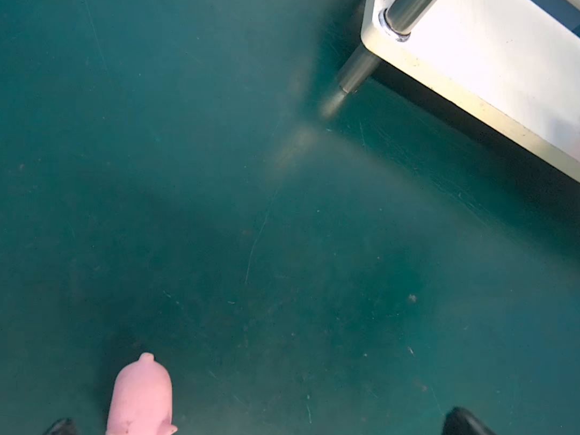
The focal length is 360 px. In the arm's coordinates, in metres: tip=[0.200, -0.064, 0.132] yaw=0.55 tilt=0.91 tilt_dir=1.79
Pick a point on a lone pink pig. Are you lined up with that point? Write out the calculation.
Lone pink pig: at (140, 411)
Where the gripper would land if it went straight down: (175, 402)
Gap right in the picture ~ -0.017 m
Gap up in the picture ~ -0.003 m
Picture right, in the arm's axes = (cos(yaw), sin(yaw)) = (cos(0.55), sin(0.55)) = (0.853, 0.523)
Picture up, in the arm's axes = (-sin(yaw), cos(yaw)) = (-0.523, 0.853)
Move = gap right * picture right + gap up * picture up = -0.017 * (0.853, 0.523) + (-0.003) * (-0.523, 0.853) = (-0.013, -0.011) m
Goal = tip + move = (0.200, -0.064) + (-0.013, -0.011) = (0.187, -0.075) m
Length of the move = sqrt((-0.013)**2 + (-0.011)**2) = 0.017 m
Lined up (within 0.02 m)? 0.017 < 0.02, so yes
